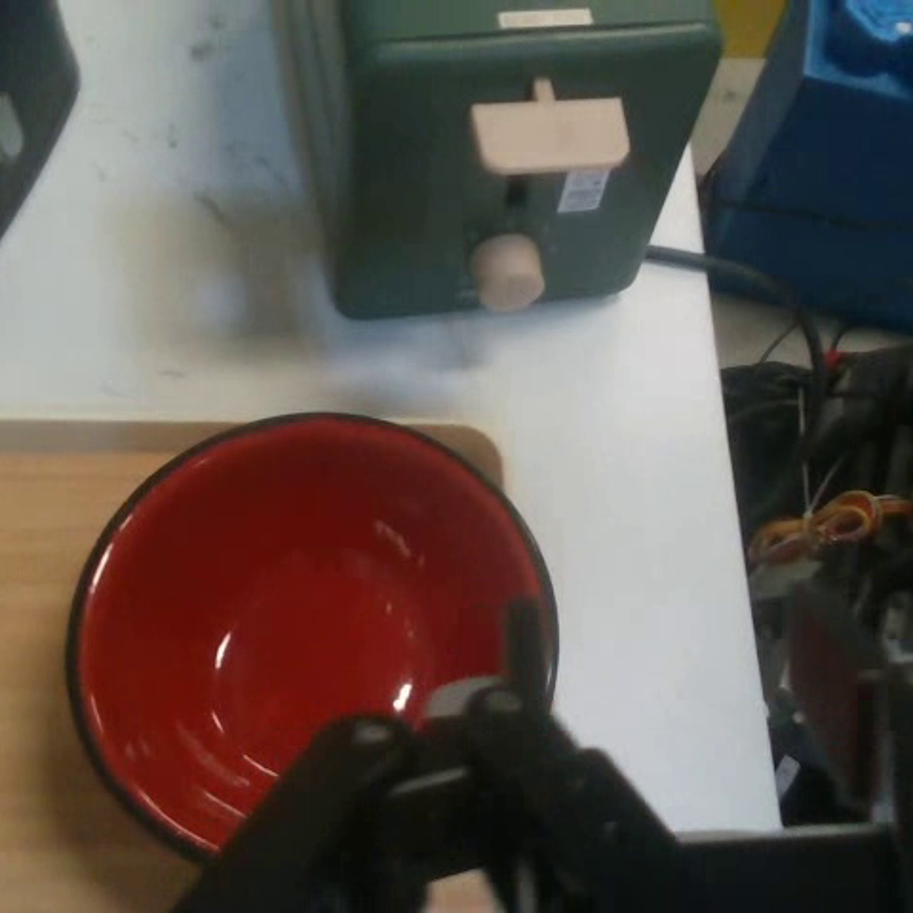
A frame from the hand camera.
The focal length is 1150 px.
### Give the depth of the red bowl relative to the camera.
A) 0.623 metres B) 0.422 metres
B

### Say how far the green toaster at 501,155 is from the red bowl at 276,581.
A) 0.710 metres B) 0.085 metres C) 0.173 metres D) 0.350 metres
C

